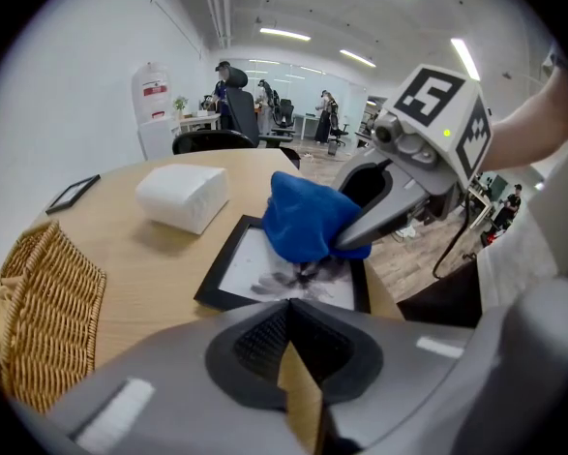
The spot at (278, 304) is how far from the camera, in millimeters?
99 millimeters

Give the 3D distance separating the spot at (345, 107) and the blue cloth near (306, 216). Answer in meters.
5.418 meters

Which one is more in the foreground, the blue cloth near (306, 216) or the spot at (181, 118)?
The blue cloth near (306, 216)

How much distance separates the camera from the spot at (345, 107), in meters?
3.589 meters

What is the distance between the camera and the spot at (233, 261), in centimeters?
13.8 centimeters

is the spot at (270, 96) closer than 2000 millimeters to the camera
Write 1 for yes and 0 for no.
0

